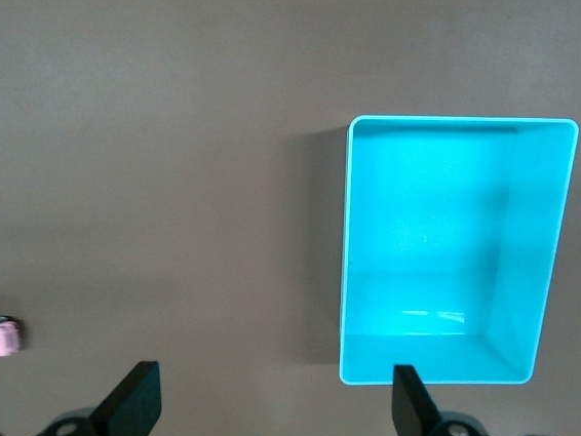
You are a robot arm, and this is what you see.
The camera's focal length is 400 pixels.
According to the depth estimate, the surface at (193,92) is 49.6 centimetres from the camera.
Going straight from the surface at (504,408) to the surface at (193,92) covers 64.9 centimetres.
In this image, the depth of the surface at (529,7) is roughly 46.0 centimetres.
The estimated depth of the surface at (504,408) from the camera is 59.6 centimetres.
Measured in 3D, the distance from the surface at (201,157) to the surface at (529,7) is 43.4 centimetres.
